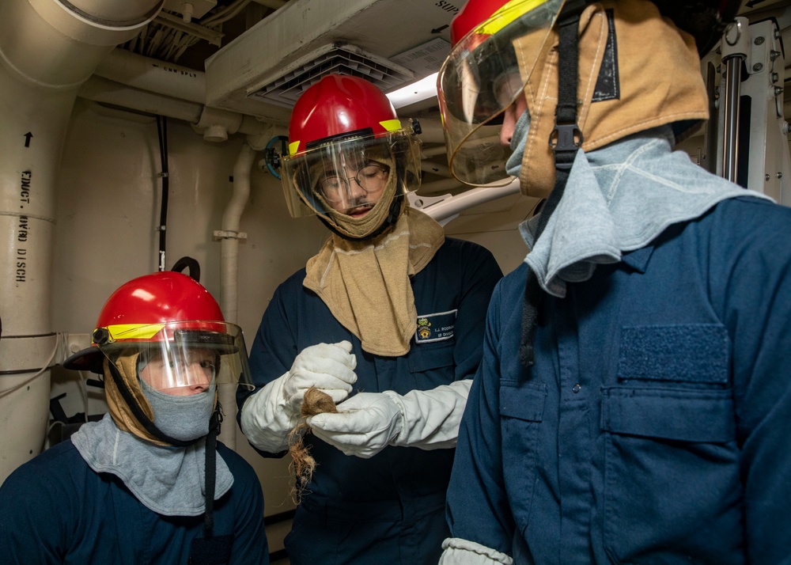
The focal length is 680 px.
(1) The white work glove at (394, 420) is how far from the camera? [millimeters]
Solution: 1212 millimeters
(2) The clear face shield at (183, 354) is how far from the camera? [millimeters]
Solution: 1329 millimeters
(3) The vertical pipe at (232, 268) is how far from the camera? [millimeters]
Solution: 2147 millimeters
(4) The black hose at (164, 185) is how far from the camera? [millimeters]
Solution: 2098 millimeters
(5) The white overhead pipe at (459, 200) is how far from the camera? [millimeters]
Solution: 1785 millimeters
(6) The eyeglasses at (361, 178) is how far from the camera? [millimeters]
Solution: 1442 millimeters
